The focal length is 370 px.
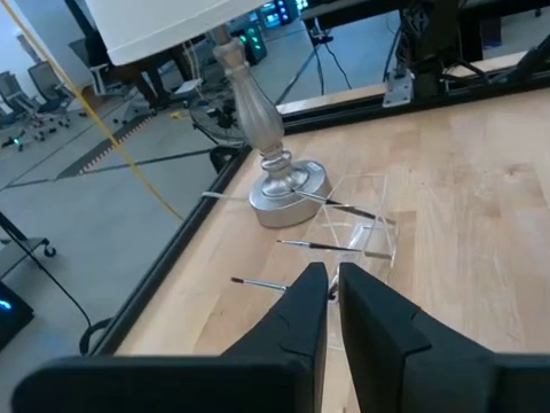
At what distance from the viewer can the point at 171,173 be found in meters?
3.232

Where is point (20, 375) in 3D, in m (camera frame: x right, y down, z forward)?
(-1.251, 0.832, 1.861)

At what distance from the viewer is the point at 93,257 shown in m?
2.550

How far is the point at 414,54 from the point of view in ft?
2.088

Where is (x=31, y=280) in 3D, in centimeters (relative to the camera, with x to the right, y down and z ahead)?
(-166.3, 50.7, 259.7)

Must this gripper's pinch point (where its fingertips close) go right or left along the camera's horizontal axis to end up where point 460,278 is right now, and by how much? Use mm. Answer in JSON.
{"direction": "right", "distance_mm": 172}

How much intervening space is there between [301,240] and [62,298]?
227.9 cm

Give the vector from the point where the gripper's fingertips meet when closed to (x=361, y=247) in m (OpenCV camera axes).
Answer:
(0.091, 0.030, 0.342)

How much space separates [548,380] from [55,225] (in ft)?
12.170

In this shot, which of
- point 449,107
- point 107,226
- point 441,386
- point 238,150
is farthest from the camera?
point 107,226

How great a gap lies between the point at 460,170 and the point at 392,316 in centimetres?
49.4

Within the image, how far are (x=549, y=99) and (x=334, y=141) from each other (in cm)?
35.1

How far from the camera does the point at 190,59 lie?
15.234 ft

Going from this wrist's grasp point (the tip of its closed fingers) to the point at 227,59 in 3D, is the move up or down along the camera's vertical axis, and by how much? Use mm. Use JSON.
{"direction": "up", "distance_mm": 200}

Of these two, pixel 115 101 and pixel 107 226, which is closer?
pixel 107 226

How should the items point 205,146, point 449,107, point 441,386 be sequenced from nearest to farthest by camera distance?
point 441,386
point 449,107
point 205,146

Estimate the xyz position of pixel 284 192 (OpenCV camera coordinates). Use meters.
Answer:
(0.015, -0.021, 0.541)

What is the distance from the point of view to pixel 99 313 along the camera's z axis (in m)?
2.034

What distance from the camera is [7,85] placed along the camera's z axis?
205.84 inches

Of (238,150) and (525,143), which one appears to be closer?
(525,143)

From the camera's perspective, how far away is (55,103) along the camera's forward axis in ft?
18.319

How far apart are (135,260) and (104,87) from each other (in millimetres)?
3521

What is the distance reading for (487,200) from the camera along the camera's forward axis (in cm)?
43.5

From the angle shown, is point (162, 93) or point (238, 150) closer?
point (238, 150)

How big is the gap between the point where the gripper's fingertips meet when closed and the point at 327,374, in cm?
26.8

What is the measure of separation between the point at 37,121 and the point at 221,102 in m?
4.051

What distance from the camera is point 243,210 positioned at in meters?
0.617
